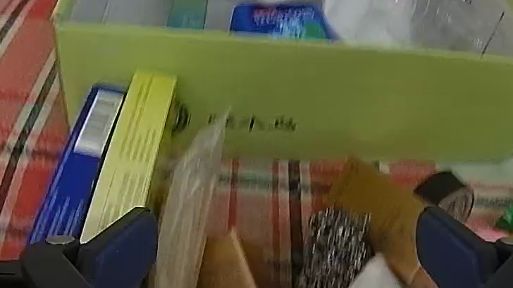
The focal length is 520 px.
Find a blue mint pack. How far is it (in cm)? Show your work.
Location: (282, 20)
Edge pixels: (230, 17), (326, 22)
Size in pixels = sqrt((326 - 230)**2 + (22 - 17)**2) = 96 px
Physical size ~ 5.7 cm
Distance from the camera = focal length * physical size / size in pixels = 520 * 5.7 / 96 = 30.9 cm
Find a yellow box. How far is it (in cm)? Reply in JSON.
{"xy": [135, 146], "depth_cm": 20.5}
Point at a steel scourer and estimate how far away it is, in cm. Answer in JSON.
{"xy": [335, 263], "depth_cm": 21.3}
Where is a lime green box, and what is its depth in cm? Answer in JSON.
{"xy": [364, 96], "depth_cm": 27.4}
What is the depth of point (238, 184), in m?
0.28
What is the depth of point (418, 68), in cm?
26.0
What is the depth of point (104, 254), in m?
0.11
